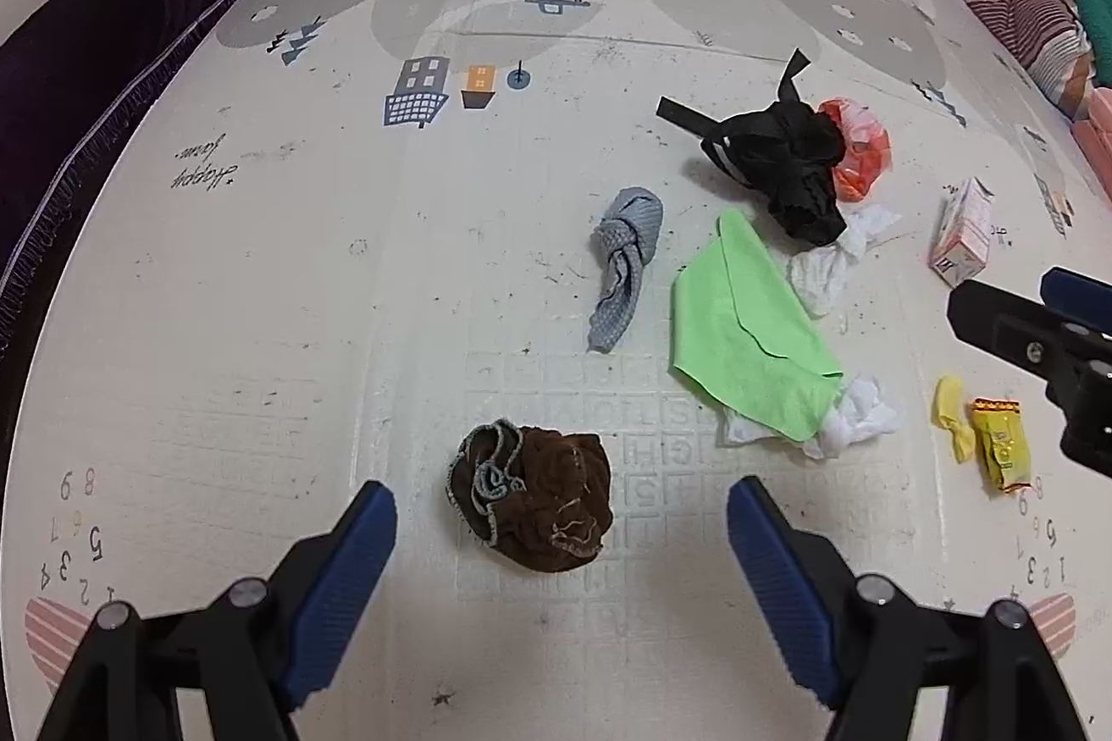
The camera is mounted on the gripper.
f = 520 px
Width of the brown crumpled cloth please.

0.081 m

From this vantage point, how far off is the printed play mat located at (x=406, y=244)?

0.346 m

